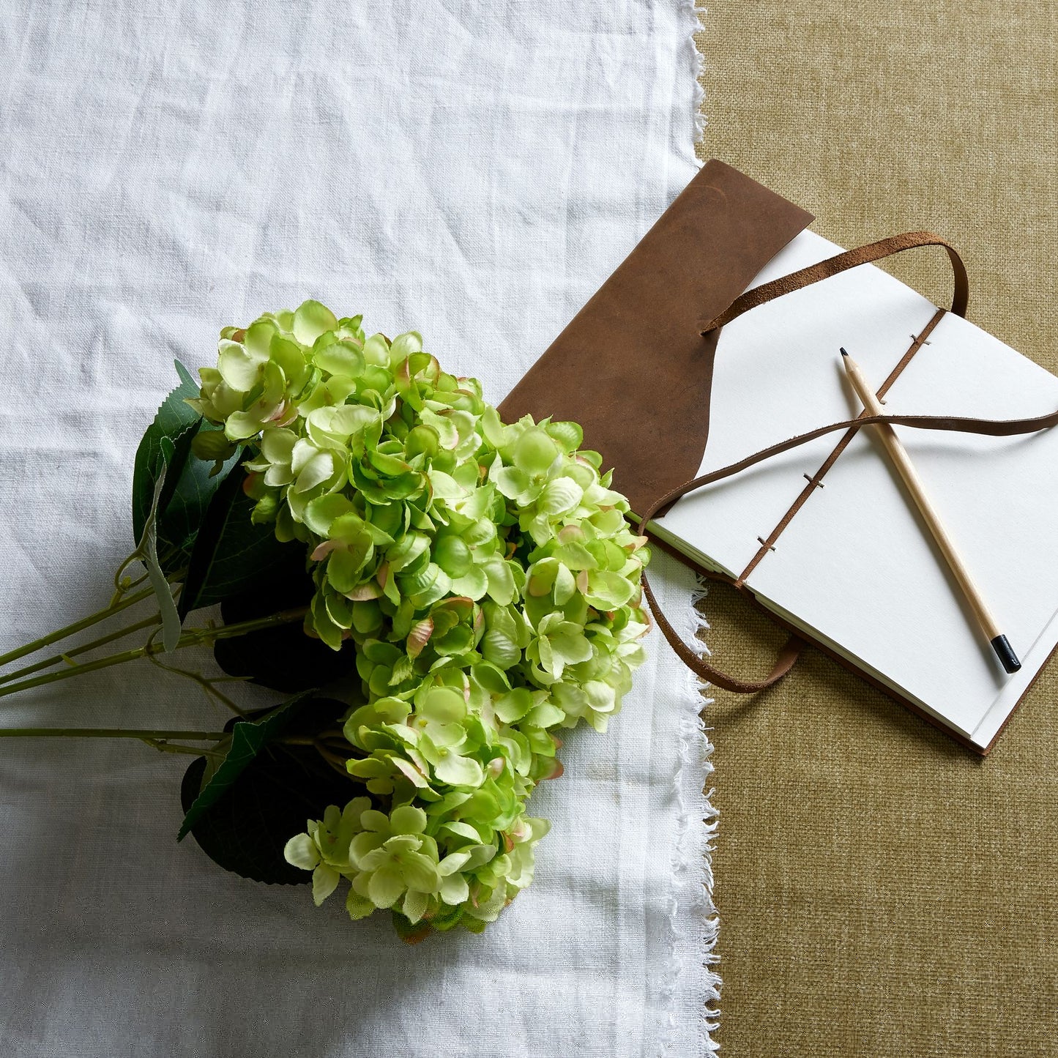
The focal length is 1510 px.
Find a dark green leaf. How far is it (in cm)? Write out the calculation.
Position in the image: (179, 475)
Endpoints: (168, 572), (179, 363)
Apparent size = sqrt((179 - 168)^2 + (572 - 363)^2) = 209 px
Actual size ≈ 9.3 cm
Depth = focal length * actual size / apparent size = 1510 * 9.3 / 209 = 67.2 cm
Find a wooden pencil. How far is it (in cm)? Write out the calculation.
Position in the image: (930, 518)
Endpoints: (841, 352), (1012, 670)
Apparent size = sqrt((1012 - 841)^2 + (670 - 352)^2) = 361 px
Actual size ≈ 18.3 cm
Depth = focal length * actual size / apparent size = 1510 * 18.3 / 361 = 76.5 cm
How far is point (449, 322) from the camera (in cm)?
81.7
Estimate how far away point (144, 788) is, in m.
0.74
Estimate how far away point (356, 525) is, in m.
0.58
